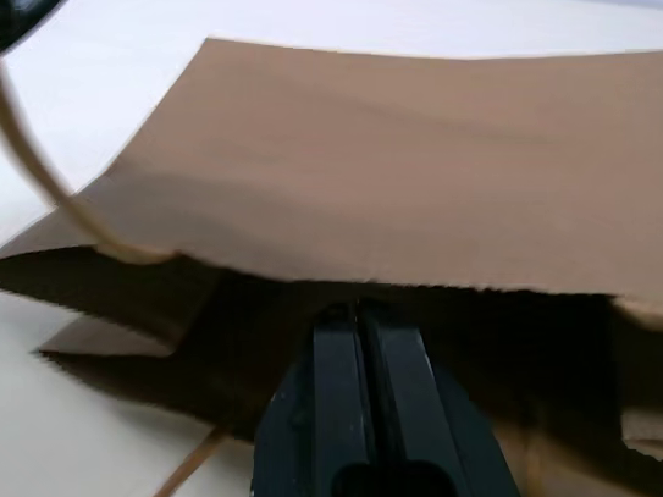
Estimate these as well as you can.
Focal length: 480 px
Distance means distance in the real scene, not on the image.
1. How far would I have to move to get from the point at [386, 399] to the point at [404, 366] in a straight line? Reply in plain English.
Measured in 3D, the distance from the point at [386, 399] to the point at [404, 366] is 0.2 inches.
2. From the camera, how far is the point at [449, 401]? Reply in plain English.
In camera coordinates, the point at [449, 401] has a depth of 2.6 inches.
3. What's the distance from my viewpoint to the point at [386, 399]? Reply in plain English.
The point at [386, 399] is at a depth of 2.6 inches.
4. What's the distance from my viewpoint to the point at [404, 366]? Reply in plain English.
Along the camera's viewing axis, the point at [404, 366] is 2.7 inches out.
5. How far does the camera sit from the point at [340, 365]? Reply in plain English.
The depth of the point at [340, 365] is 2.8 inches.
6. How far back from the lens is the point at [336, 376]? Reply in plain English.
The depth at the point at [336, 376] is 2.7 inches.
